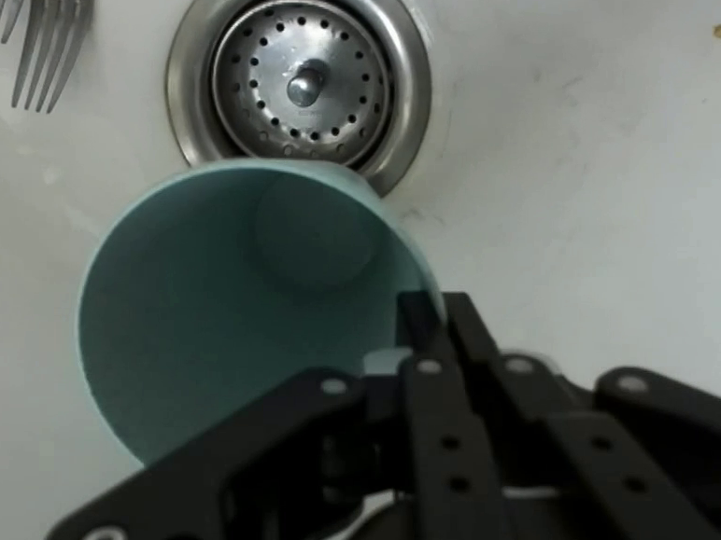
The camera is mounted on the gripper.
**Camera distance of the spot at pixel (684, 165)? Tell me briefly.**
Roughly 29.1 cm.

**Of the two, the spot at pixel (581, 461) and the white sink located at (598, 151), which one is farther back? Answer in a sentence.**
I'd go with the white sink located at (598, 151).

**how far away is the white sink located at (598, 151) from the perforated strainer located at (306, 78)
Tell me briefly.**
Straight line: 12.8 cm.

